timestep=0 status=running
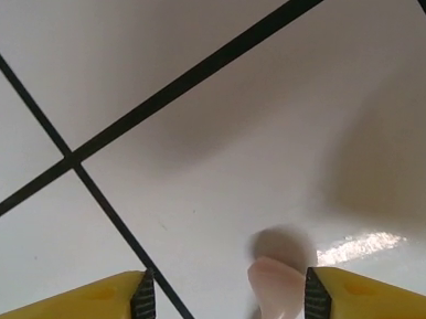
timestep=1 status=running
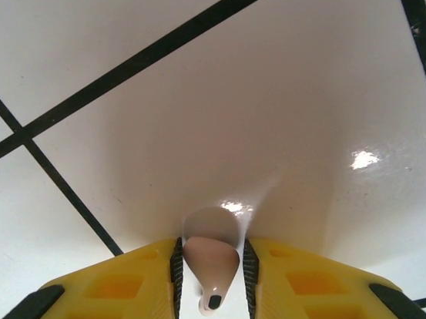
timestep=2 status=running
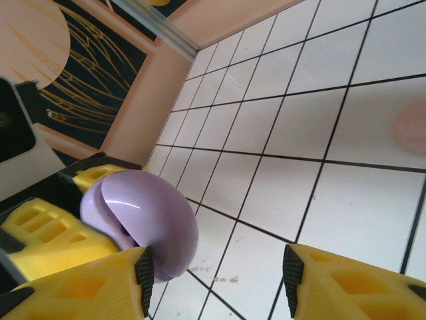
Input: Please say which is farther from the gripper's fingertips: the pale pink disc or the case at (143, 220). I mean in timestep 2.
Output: The pale pink disc.
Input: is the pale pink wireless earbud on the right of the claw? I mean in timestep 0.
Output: Yes.
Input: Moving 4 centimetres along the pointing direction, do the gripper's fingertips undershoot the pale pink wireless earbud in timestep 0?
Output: No.
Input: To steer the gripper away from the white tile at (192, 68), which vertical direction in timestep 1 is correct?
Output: Down.
